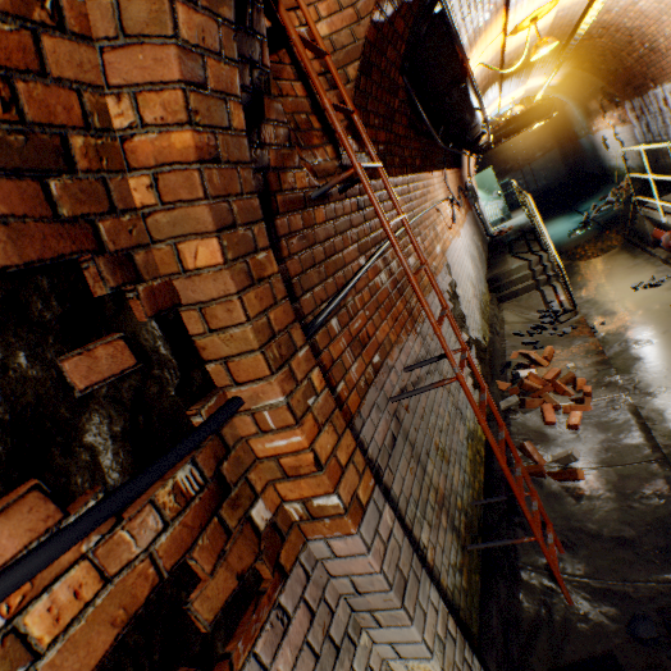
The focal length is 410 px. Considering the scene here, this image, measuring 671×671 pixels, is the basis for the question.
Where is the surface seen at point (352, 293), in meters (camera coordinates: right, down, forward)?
(0.11, -0.25, 2.52)

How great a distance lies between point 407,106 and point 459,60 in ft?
2.04

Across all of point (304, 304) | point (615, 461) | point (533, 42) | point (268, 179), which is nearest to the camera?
point (268, 179)

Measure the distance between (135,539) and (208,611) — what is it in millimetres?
287

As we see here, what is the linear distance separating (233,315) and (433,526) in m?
1.93

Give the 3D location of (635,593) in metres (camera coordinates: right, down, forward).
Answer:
(2.06, 1.77, 2.57)

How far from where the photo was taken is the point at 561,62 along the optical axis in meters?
8.99

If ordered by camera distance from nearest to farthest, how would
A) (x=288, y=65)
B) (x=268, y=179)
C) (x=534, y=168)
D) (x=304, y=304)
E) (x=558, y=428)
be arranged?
1. (x=268, y=179)
2. (x=304, y=304)
3. (x=288, y=65)
4. (x=558, y=428)
5. (x=534, y=168)

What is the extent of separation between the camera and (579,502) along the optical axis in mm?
3410

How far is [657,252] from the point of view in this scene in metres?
7.86

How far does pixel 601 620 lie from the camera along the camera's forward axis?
2474 mm

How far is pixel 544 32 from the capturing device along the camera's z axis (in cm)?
769

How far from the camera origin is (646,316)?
20.1ft

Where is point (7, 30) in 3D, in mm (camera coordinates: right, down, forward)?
(-629, -584, 873)

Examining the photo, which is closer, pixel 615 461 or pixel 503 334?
pixel 615 461

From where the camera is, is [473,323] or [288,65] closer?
[288,65]

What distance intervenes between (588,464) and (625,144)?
1262 cm

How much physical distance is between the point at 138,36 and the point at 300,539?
150 cm

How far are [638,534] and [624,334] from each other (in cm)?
397

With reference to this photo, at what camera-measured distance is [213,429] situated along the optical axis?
1.16 meters

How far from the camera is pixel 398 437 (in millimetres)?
2435

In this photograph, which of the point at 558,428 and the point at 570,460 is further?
the point at 558,428

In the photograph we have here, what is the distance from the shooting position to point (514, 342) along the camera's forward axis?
6.78 metres
